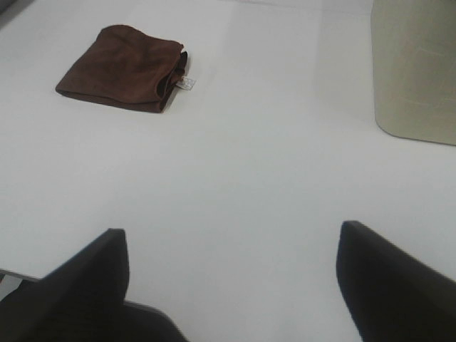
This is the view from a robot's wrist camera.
- Determine the axial distance between the fingertips and the small white tag at [187, 83].
- Roughly 42.9 cm
- How far laterally do the gripper fingers have to travel to be aligned with the small white tag at [187, 83]?
- Left 5.2 cm
